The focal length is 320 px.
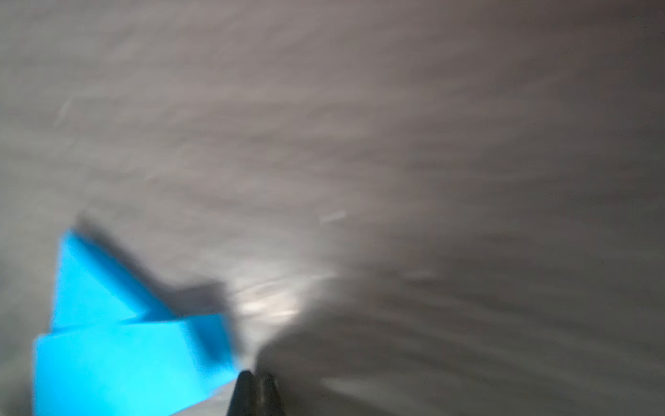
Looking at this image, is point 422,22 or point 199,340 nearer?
point 422,22

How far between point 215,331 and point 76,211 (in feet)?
0.223

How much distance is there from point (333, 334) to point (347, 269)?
17 millimetres

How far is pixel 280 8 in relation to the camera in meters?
0.068

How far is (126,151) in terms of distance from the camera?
0.291ft

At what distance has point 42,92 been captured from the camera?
9.3 cm

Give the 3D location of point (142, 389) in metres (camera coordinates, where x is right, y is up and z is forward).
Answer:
(-0.064, -0.058, 0.099)

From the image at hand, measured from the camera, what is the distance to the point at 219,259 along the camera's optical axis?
0.288 ft

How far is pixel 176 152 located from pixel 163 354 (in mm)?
58

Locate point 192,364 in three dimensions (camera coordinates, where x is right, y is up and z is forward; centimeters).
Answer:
(-4.1, -4.3, 8.8)

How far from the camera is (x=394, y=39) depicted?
6.4cm

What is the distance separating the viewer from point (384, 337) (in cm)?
7.9

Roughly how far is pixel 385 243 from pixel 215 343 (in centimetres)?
5.8

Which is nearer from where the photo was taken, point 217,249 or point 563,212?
point 563,212

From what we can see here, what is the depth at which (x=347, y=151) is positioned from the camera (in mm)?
71

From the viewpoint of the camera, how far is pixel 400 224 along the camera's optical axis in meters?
0.072

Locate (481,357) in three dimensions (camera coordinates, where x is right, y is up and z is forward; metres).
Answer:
(0.029, -0.029, 0.074)

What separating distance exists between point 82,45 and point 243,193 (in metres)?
0.068

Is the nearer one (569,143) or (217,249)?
(569,143)

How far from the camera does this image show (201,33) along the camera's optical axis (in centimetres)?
7.4
